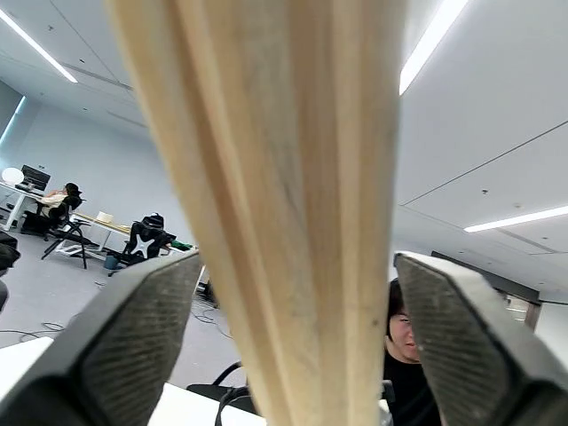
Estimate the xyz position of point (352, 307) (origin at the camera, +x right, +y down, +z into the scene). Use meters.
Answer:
(0.016, 0.019, 0.069)

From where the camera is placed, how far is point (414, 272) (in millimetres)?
82

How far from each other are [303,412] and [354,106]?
3.38 inches

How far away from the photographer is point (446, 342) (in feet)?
0.212

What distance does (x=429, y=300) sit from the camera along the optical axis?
2.88 inches

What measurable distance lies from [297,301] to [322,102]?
0.150 ft

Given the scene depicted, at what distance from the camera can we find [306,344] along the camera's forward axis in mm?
71

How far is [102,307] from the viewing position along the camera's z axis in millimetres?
58

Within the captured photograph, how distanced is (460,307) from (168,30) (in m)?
0.082

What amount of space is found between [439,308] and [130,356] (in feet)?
0.242

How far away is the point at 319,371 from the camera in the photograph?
75 mm

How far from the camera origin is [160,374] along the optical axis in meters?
0.069

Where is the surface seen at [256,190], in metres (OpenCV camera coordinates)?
(-0.008, -0.009, 0.059)

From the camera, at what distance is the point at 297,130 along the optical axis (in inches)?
2.09

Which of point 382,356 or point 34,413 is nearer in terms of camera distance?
point 34,413

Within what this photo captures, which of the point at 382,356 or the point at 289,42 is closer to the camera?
the point at 289,42

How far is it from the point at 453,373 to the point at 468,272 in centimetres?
2.5

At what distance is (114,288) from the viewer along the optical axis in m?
0.063

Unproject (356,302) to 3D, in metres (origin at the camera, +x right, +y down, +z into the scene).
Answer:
(0.017, 0.018, 0.069)

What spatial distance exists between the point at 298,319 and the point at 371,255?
25 millimetres

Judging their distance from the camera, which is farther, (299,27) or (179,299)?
(179,299)
